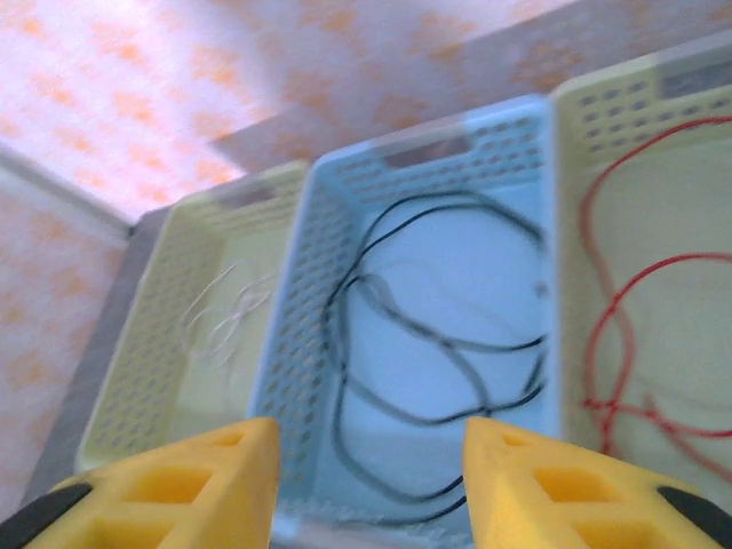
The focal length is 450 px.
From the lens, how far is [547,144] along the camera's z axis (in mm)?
286

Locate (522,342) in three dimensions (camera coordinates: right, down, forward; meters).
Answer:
(0.109, 0.051, 0.320)

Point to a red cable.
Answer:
(595, 332)

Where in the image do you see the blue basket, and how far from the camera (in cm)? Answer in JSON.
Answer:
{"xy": [286, 332], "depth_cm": 35.6}

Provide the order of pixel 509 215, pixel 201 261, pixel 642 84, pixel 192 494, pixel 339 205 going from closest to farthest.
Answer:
pixel 192 494, pixel 642 84, pixel 509 215, pixel 339 205, pixel 201 261

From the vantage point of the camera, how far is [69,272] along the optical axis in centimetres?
71.7

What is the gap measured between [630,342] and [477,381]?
10.4 centimetres

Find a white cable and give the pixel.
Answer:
[224,315]

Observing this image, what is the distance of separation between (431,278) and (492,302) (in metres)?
0.060

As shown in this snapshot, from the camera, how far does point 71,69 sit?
0.473 m

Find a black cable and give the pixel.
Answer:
(458, 343)

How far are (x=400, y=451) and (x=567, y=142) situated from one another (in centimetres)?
25.4

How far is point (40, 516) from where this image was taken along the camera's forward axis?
0.058 metres

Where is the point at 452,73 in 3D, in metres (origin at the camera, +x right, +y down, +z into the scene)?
(0.074, -0.178, 0.401)

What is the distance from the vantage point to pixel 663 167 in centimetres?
32.2

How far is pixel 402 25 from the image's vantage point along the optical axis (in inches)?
14.49

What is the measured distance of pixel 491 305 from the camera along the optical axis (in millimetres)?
344

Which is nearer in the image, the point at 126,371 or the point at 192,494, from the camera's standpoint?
the point at 192,494

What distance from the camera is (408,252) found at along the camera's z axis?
0.408 metres

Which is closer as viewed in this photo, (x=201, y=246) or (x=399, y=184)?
(x=399, y=184)

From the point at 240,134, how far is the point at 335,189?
17.8 centimetres
